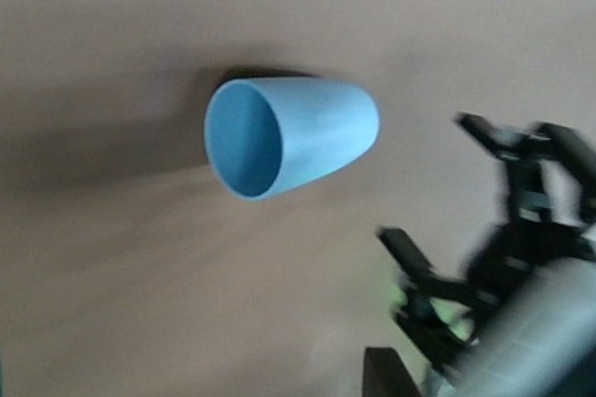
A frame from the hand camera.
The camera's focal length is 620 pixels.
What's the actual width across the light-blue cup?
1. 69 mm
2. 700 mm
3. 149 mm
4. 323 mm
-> 1.
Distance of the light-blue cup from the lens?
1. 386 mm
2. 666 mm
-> 1.
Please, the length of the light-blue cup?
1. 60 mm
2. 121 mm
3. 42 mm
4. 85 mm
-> 2.
